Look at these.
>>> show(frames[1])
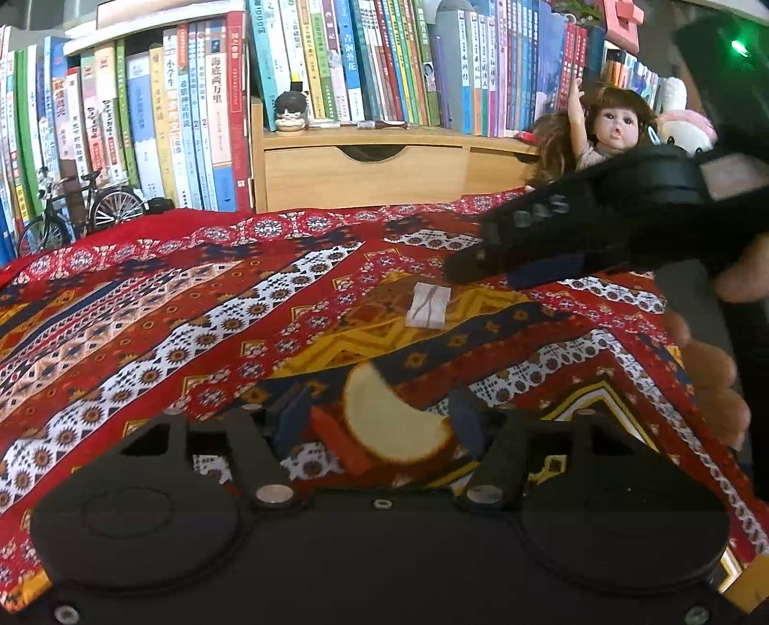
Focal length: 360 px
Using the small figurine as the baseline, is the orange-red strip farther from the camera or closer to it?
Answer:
Closer
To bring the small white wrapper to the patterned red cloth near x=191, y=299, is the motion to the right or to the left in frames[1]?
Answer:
Left
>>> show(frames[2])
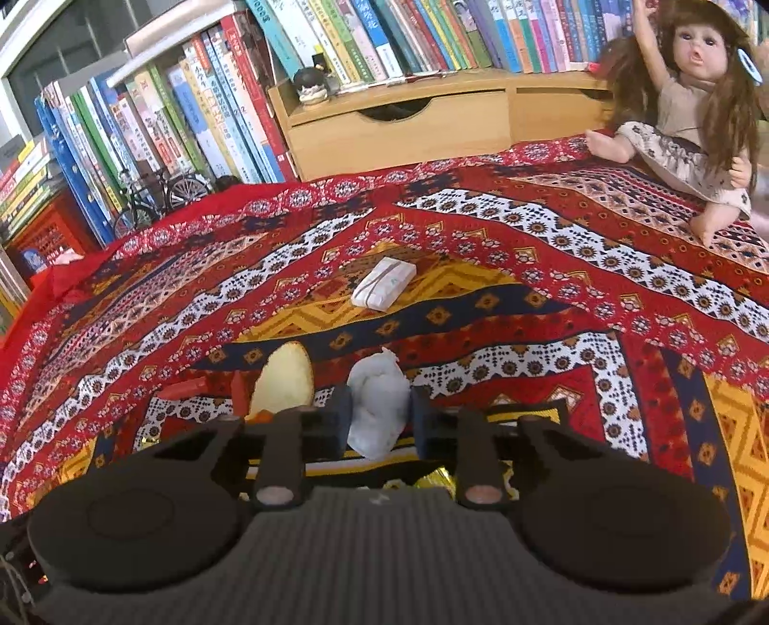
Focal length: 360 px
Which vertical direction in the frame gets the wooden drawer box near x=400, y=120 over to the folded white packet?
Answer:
Down
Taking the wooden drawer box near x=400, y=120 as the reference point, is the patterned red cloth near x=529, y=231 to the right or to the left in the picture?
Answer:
Right
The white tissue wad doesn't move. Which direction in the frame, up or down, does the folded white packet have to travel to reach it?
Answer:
Down
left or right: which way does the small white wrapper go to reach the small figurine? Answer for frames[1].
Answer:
Left
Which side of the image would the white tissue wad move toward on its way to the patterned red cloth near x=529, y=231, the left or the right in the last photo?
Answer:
Right
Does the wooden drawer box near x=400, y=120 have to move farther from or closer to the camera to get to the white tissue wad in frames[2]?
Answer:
Closer
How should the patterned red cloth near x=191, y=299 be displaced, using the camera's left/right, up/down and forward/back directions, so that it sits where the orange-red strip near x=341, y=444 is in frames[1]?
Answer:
Right by 5.0 inches, then down by 2.9 inches, then back by 3.3 inches
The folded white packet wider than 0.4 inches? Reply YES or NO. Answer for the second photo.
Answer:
YES
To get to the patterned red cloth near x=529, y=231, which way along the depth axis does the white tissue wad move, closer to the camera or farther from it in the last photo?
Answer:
Farther
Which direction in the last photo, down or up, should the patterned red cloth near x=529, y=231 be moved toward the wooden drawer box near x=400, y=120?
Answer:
Up
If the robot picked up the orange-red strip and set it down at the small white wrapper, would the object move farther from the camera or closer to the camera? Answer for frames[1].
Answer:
Farther
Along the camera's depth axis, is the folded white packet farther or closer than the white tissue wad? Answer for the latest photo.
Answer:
Farther
